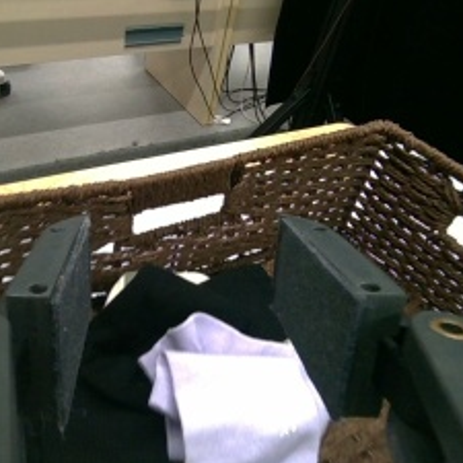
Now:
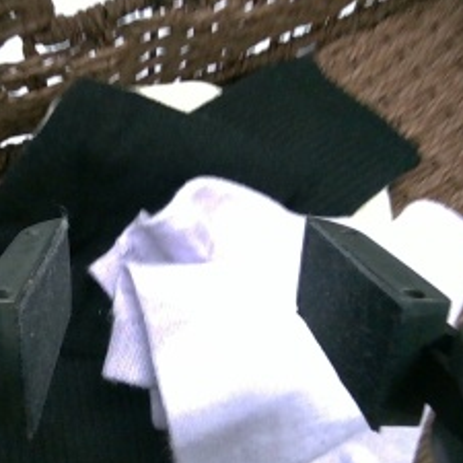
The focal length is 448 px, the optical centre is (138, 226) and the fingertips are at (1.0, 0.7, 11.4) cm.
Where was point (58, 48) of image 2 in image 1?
[130, 248]
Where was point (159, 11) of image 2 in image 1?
[180, 236]
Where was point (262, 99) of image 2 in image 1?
[231, 282]
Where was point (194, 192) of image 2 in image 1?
[195, 317]
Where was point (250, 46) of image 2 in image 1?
[226, 256]
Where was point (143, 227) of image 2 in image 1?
[169, 334]
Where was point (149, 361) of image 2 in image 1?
[172, 397]
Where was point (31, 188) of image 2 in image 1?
[118, 312]
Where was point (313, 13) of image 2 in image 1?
[261, 242]
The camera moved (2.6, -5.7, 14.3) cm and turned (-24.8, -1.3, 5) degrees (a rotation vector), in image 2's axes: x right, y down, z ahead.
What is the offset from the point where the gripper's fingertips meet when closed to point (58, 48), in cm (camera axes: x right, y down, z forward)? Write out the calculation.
Same point in image 1: (130, 248)
Lens distortion: small
Without the rotation = (130, 248) rotated by (24.8, 1.3, -5) degrees = (133, 46)
Parallax in x = 133 - 58 = 75 px
Pixels from centre = 133 - 138 = -5 px
Depth = (focal length * move right - pixels from centre * move ahead) / parallax = (448 * 2.6 - (-5) * 14.3) / 75 = (1164.8 - (-71.5)) / 75 = 1236.3 / 75 = 16.5 cm
Right of the camera = (x - centre x) * depth / focal length = (58 - 138) * 16.5 / 448 = -2.9 cm
Down from the camera = (y - centre y) * depth / focal length = (48 - 226) * 16.5 / 448 = -6.6 cm
From the fingertips = (right, down, depth) - fingertips = (-2.9, -6.6, 16.5) - (1.0, 0.7, 11.4) = (-3.9, -7.3, 5.1) cm
Is that point where the fingertips would close? no
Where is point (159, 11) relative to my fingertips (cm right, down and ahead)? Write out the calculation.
Same point in image 1: (180, 236)
Lens distortion: small
Without the rotation = (180, 236) rotated by (24.8, 1.3, -5) degrees = (186, 26)
Parallax in x = 186 - 159 = 27 px
Pixels from centre = 186 - 138 = 48 px
Depth = (focal length * move right - pixels from centre * move ahead) / parallax = (448 * 2.6 - 48 * 14.3) / 27 = (1164.8 - 686.4) / 27 = 478.4 / 27 = 17.7 cm
Right of the camera = (x - centre x) * depth / focal length = (159 - 138) * 17.7 / 448 = 0.8 cm
Down from the camera = (y - centre y) * depth / focal length = (11 - 226) * 17.7 / 448 = -8.5 cm
From the fingertips = (right, down, depth) - fingertips = (0.8, -8.5, 17.7) - (1.0, 0.7, 11.4) = (-0.2, -9.2, 6.3) cm
Is that point where the fingertips would close? no
